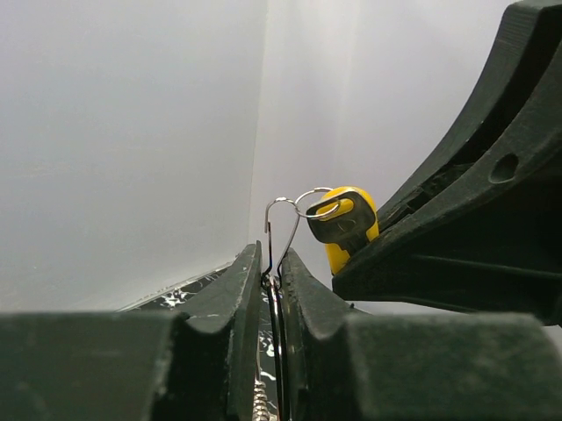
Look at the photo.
* **pixel 373,189 camera range:** 729 millimetres
* **pixel 537,105 camera range:** 96 millimetres
* **camera proximity pixel 410,258 vs pixel 555,113:** pixel 555,113
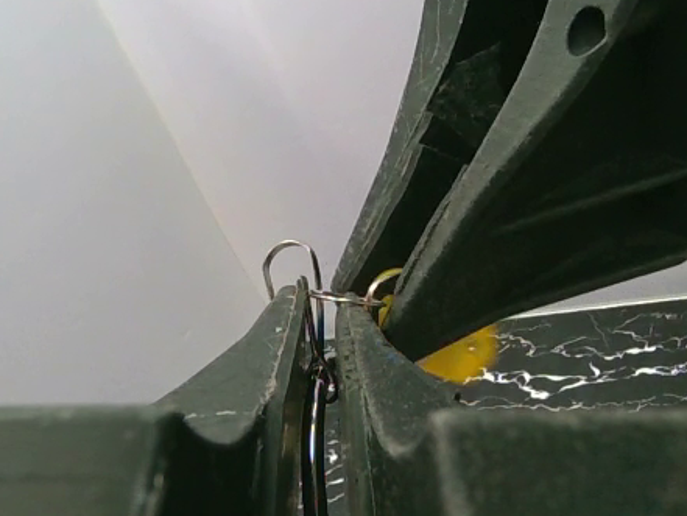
* **pixel 130,150 camera range:** 859 millimetres
* **pixel 525,136 camera range:** 117 millimetres
* **camera proximity pixel 566,156 vs pixel 83,89:** pixel 566,156
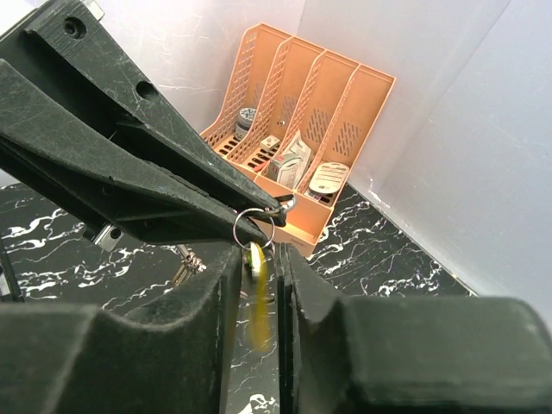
* **pixel 35,235 camera range:** 570 millimetres
* **pixel 348,211 camera range:** 799 millimetres
* **camera proximity pixel 200,167 vs pixel 428,188:** pixel 200,167
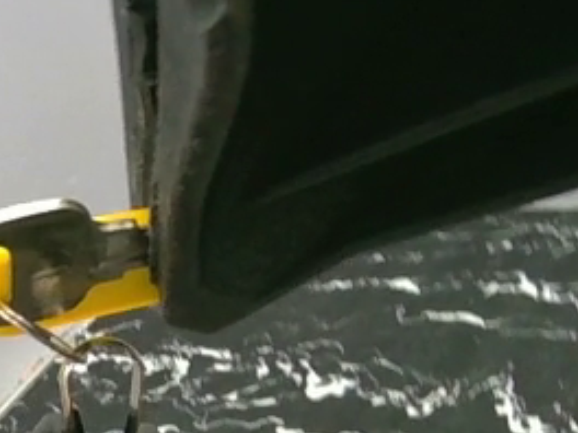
* **pixel 368,235 camera range:** 117 millimetres
* **pixel 500,259 camera range:** 720 millimetres
* **camera proximity pixel 86,101 vs pixel 458,407:** pixel 458,407
